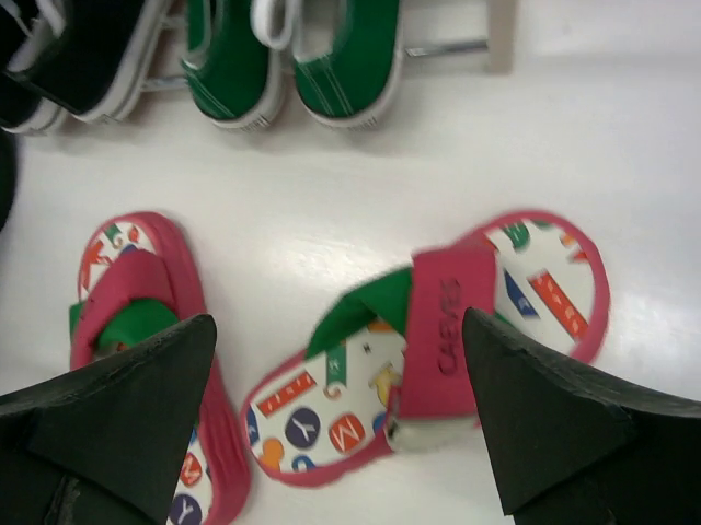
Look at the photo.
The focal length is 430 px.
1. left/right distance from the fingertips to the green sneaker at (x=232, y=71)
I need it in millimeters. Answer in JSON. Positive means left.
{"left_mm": 72}
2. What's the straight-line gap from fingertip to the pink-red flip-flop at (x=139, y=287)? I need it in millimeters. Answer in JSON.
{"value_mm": 203}
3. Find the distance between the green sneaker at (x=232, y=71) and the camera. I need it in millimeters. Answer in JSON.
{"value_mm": 282}
